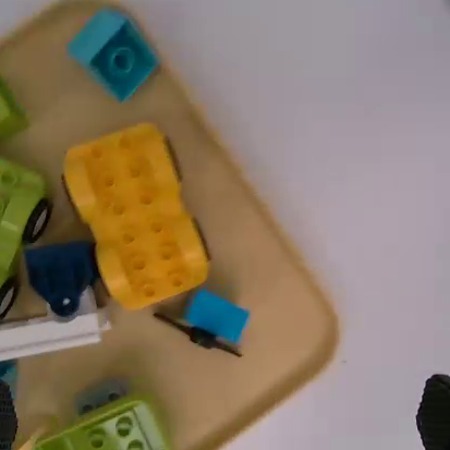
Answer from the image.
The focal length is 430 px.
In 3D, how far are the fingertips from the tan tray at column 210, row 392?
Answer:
19.3 centimeters
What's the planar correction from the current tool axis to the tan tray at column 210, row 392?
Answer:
left: 0.4 centimeters, down: 13.5 centimeters
